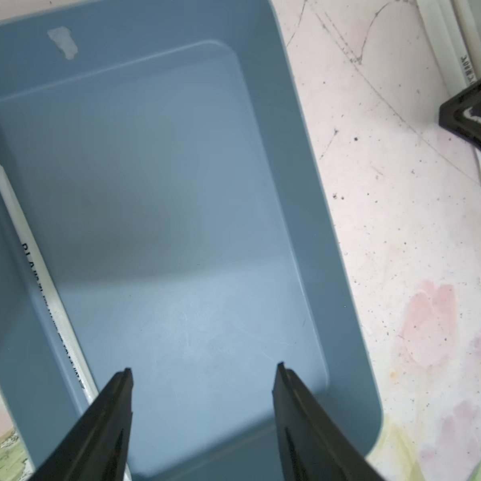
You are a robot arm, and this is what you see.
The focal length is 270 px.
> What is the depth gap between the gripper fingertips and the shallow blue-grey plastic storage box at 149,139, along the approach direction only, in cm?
11.3
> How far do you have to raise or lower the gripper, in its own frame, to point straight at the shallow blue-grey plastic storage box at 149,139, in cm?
up: 6.2
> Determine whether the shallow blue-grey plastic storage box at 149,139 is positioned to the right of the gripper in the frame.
Nope.
